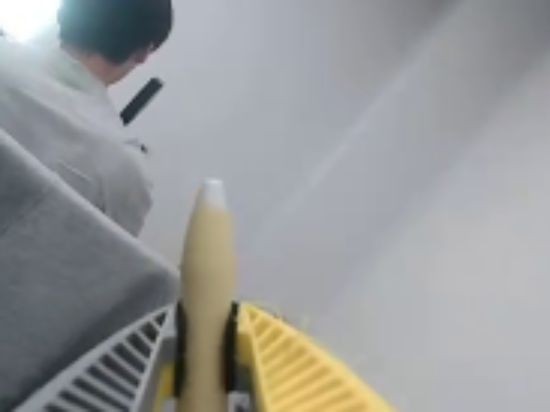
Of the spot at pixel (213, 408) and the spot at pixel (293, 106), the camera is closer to the spot at pixel (213, 408).
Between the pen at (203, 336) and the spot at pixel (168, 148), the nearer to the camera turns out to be the pen at (203, 336).
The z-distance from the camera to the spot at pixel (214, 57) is 2.30 meters.
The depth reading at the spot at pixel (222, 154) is 2.31 meters.
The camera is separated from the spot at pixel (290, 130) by 2.36 meters.
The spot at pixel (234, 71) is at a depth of 2.32 meters.
